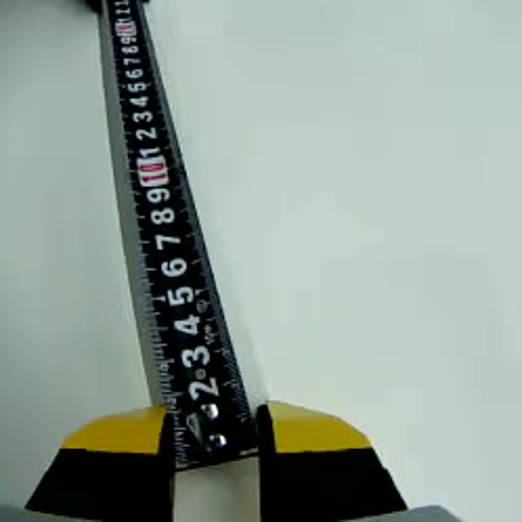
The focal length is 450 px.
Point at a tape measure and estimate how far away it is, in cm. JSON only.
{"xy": [183, 334], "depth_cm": 13.3}
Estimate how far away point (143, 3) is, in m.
0.253
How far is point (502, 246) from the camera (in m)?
0.154
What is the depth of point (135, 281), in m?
0.148
